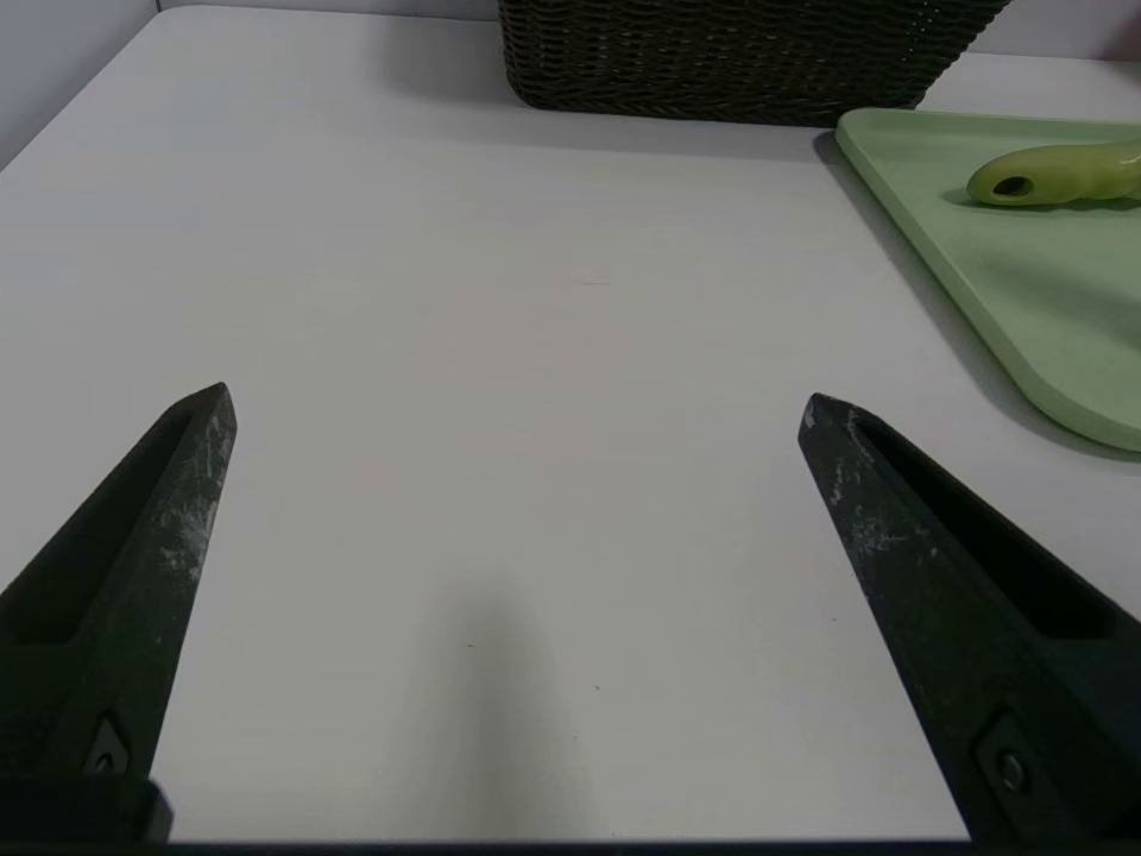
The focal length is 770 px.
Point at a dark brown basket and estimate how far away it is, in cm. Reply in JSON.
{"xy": [743, 54], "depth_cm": 40.5}
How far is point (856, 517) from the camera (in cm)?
10.8
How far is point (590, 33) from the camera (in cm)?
39.9
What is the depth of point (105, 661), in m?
0.075
